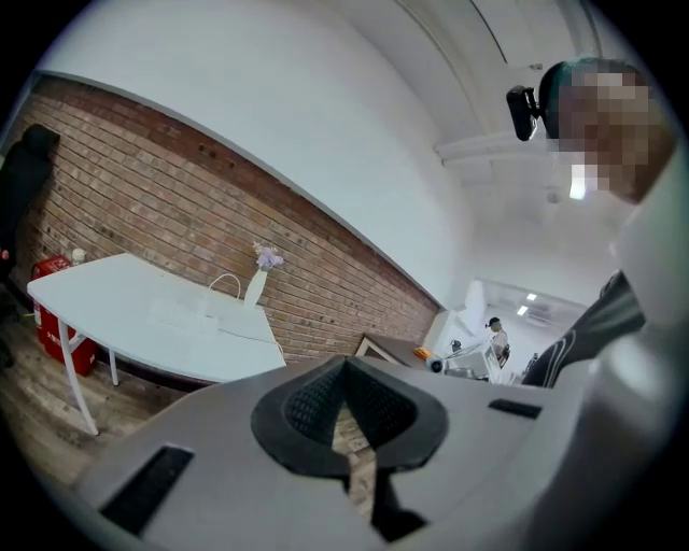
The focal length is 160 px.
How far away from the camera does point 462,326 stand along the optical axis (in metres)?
3.476

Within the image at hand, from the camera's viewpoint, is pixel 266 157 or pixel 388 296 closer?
pixel 266 157

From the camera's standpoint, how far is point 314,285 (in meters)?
1.085

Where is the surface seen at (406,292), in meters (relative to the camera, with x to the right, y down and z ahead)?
(0.696, 0.185, 1.746)

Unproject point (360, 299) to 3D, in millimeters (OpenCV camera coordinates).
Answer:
(135, 203, 1357)

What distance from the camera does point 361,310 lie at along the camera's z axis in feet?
4.570

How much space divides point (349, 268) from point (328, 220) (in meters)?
0.390

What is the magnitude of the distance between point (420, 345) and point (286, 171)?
279.0 centimetres

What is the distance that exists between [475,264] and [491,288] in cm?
317.3

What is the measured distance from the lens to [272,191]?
806mm

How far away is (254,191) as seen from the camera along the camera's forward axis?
75.1 centimetres

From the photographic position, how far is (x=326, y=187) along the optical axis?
0.833m

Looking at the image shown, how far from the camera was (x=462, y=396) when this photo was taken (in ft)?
0.160

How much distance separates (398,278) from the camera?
160.6 centimetres

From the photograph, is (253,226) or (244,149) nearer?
(244,149)

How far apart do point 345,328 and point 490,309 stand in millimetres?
6704

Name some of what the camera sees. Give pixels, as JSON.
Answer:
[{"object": "table", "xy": [117, 322]}]

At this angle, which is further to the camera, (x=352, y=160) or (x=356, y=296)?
(x=356, y=296)
